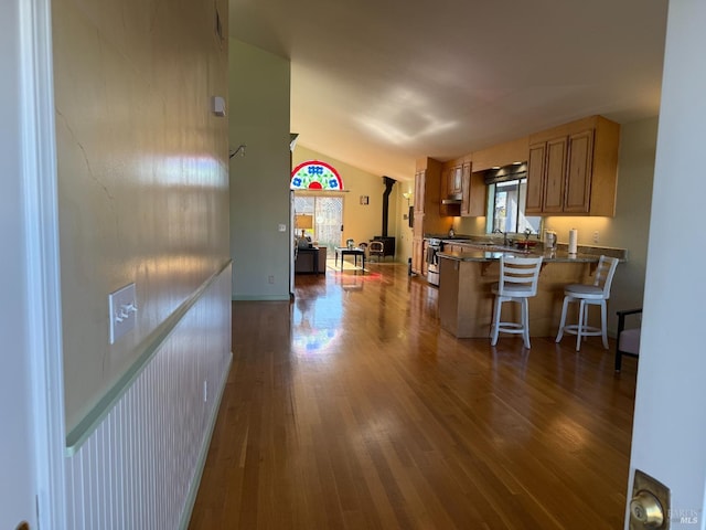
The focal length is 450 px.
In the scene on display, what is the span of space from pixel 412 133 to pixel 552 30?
443cm

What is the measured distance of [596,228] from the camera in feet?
17.6

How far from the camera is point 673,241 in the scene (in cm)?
56

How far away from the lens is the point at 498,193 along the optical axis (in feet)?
26.4

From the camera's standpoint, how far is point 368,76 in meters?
5.79

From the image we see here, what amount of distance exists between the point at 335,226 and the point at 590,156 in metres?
9.42

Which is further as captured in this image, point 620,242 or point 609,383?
point 620,242

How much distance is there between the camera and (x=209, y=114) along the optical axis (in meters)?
2.73

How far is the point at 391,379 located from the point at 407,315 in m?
2.52

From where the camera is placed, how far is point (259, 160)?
7031 mm

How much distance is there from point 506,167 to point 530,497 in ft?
19.9

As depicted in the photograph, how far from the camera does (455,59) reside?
4453 millimetres

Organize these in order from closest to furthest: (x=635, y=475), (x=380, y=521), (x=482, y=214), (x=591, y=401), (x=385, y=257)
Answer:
(x=635, y=475) < (x=380, y=521) < (x=591, y=401) < (x=482, y=214) < (x=385, y=257)

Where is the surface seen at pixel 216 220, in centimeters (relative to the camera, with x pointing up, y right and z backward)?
(30, -93, -309)

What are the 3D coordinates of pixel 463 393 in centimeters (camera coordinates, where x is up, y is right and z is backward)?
(-98, 84, -346)

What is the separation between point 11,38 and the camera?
23.7 inches

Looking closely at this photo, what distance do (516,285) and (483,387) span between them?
5.26 feet

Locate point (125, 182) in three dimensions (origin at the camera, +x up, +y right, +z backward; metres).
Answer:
(0.21, -0.59, -1.17)

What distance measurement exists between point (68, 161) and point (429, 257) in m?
8.49

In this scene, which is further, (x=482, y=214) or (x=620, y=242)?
(x=482, y=214)

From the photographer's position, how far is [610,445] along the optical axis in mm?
2684

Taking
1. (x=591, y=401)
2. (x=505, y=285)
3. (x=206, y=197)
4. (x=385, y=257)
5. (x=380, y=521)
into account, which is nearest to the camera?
(x=380, y=521)

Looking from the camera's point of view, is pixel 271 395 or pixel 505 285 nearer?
pixel 271 395
